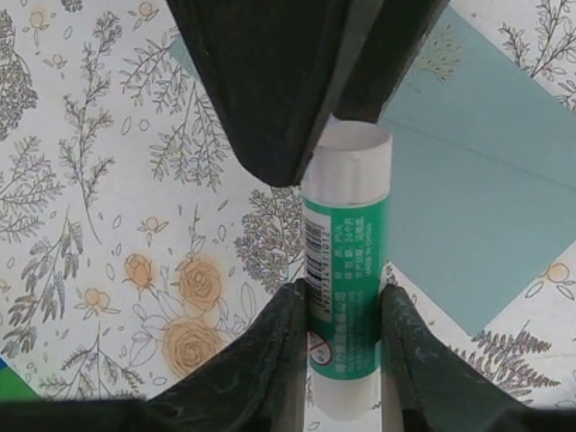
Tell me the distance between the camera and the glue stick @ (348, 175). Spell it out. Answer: Twelve centimetres
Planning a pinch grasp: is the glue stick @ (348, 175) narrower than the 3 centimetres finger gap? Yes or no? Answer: Yes
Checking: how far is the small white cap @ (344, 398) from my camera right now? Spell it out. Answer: Sixteen centimetres
